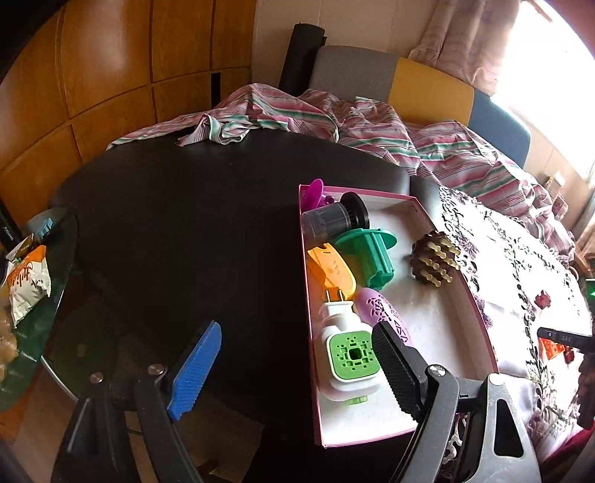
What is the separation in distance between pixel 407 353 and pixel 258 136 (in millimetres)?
572

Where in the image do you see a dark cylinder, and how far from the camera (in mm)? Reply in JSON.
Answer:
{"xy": [331, 219], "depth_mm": 241}

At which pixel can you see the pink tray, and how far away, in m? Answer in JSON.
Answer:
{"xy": [476, 317], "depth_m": 0.188}

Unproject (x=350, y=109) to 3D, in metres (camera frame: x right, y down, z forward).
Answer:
(0.195, -0.537, 0.671)

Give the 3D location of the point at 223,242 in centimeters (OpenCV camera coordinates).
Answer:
(-8.8, -2.2, 26.9)

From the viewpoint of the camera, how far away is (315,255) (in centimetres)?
22.8

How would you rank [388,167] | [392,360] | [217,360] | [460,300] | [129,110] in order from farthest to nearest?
[129,110], [388,167], [460,300], [217,360], [392,360]

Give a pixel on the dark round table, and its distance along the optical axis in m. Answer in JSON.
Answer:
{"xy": [186, 223], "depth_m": 0.287}

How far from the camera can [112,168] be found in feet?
1.31

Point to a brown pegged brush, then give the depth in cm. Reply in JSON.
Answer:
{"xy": [435, 260], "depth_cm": 22.0}

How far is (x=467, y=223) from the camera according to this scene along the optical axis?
0.36 m

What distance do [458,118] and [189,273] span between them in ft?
3.64

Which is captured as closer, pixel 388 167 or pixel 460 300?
pixel 460 300

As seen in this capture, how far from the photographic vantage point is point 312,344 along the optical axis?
0.16 metres

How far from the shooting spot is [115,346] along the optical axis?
6.56 inches

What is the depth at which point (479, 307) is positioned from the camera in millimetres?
228

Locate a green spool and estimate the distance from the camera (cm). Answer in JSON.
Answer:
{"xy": [368, 252], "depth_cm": 22.7}

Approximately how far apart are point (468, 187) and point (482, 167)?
3.67 inches

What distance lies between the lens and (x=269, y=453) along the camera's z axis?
0.428 feet

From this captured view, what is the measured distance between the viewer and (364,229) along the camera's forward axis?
0.783ft

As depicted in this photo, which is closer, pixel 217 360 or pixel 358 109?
pixel 217 360

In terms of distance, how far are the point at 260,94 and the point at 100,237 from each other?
0.65m
